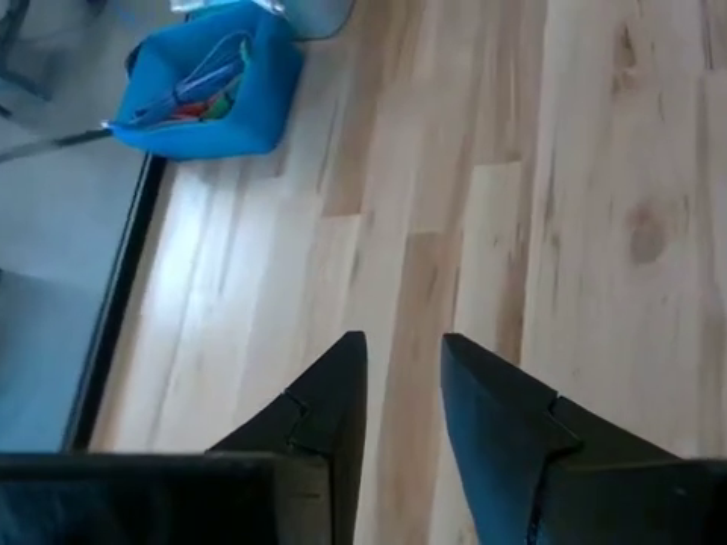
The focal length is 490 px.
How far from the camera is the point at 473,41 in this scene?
15.42 inches

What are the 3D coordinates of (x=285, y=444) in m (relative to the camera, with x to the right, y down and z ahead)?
(-0.010, 0.021, 0.060)

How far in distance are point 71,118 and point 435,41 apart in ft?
9.86

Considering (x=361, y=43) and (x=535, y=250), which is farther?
(x=361, y=43)

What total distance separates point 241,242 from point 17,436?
223.7 cm

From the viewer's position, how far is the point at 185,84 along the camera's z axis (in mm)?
471

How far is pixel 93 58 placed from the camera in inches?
113.93

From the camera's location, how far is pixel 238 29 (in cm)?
49.1

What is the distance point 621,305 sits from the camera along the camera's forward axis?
0.915 ft

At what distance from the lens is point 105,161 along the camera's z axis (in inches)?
95.63

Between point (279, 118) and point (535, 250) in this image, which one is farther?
point (279, 118)

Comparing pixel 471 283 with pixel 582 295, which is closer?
pixel 582 295

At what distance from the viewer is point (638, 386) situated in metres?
0.26

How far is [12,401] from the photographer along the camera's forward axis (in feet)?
7.07

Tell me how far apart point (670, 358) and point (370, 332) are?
0.18m

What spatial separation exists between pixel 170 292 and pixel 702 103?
455mm

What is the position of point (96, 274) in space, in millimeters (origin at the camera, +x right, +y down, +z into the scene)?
(-1185, 10, 2139)
